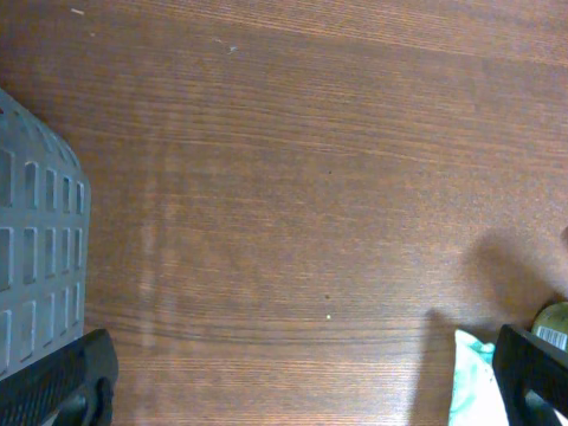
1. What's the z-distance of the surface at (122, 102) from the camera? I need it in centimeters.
32.4 cm
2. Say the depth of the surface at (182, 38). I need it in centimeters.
33.0 cm
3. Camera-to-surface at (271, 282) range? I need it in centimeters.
32.3 cm
